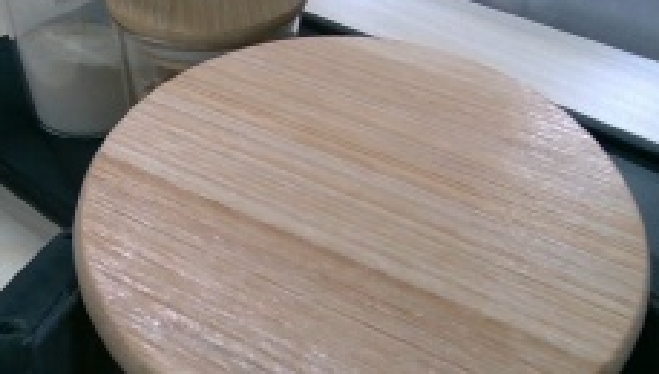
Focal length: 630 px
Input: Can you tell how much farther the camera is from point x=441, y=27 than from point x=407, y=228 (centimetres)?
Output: Roughly 34.8 centimeters.
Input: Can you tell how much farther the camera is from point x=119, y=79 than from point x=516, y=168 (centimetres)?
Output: Roughly 18.1 centimeters.
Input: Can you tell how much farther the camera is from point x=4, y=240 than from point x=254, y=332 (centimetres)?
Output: Roughly 18.2 centimeters.
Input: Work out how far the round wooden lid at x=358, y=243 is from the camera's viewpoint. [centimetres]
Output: Roughly 6.0 centimeters.
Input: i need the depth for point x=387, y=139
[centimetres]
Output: Roughly 7.0 centimeters.
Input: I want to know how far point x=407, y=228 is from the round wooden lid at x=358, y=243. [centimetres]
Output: Roughly 0.5 centimeters.
